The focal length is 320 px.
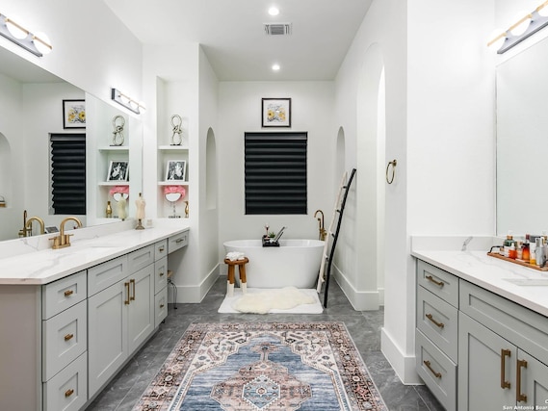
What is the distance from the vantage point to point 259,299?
3.61 meters

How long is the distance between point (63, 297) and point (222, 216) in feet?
11.3

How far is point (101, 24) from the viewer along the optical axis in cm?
290

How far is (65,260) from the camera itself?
178cm

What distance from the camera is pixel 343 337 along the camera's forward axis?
2.75 meters

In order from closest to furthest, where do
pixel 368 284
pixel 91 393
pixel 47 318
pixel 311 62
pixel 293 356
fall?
pixel 47 318, pixel 91 393, pixel 293 356, pixel 368 284, pixel 311 62

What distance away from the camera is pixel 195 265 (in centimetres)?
370

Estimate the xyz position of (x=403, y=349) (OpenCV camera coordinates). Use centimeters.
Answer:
(87, 97, 214)

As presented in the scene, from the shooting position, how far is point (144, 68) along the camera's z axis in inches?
145

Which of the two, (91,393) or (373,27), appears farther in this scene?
(373,27)

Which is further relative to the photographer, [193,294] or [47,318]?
[193,294]

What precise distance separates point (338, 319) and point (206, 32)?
3.29 meters

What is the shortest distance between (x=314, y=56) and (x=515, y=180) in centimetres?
289

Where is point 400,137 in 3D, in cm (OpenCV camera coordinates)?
(86, -47, 217)

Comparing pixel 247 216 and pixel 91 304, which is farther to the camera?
pixel 247 216

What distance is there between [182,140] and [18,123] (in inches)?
73.9

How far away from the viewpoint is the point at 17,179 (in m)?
1.98

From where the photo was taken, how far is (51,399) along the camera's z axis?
1457 millimetres

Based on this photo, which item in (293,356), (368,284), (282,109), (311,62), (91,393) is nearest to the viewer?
(91,393)

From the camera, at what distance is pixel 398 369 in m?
2.16

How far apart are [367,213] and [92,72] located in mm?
2934

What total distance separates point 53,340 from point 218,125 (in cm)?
393

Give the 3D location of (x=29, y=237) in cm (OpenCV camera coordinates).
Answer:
(-157, 20, 206)
